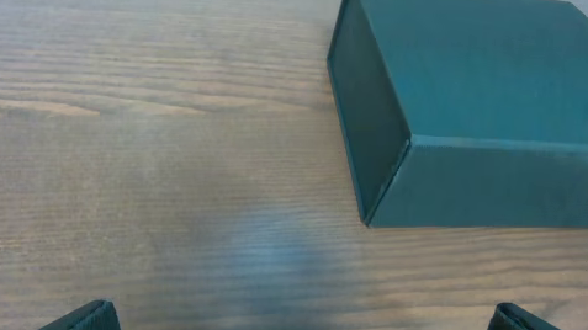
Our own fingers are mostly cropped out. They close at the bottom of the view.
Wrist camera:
How far left or right, up or down, and forward or back must the fingertips move to reach the box at (512, 126)?
(a) 0.12 metres right, 0.00 metres up, 0.14 metres forward
(b) 0.12 metres left, 0.00 metres up, 0.14 metres forward
-> (a)
